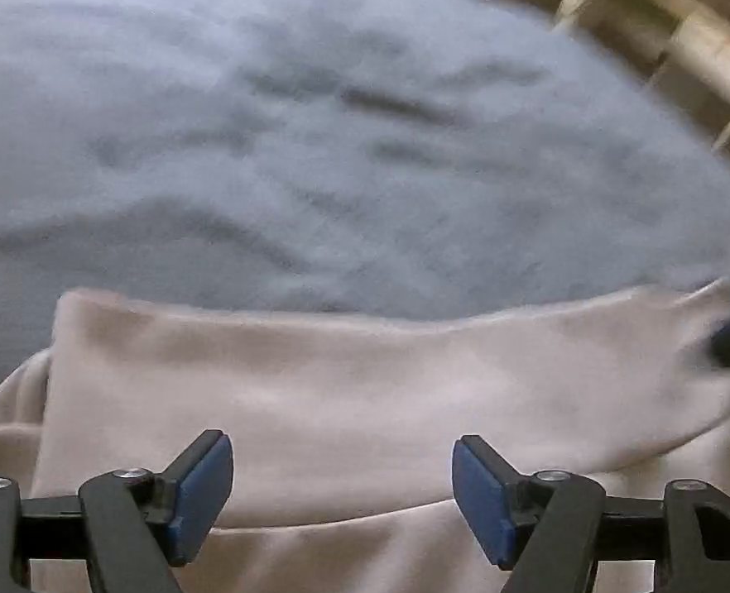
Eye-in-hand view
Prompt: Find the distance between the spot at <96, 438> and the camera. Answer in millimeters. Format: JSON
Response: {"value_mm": 185}

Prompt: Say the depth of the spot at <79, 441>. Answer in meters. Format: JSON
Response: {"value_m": 0.182}

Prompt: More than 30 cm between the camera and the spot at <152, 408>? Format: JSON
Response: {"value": false}

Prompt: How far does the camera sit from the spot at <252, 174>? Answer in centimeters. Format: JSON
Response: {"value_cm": 37.2}

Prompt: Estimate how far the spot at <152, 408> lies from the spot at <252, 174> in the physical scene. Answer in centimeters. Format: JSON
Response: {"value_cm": 20.3}

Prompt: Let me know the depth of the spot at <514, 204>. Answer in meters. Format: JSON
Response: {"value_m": 0.463}

